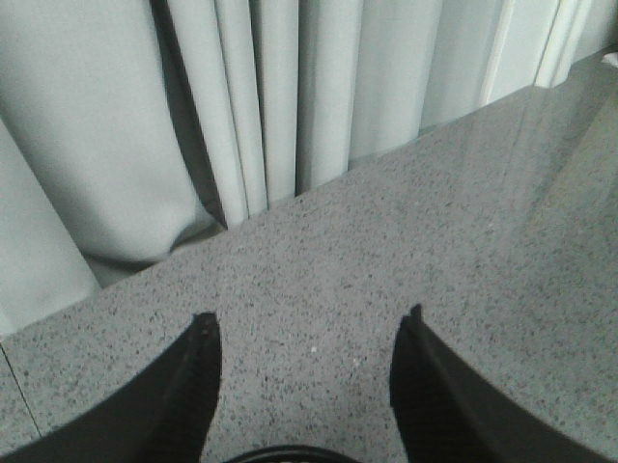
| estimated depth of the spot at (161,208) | 38 centimeters |
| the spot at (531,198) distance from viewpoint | 44 centimeters |
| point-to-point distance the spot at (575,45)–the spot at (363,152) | 35 centimeters |
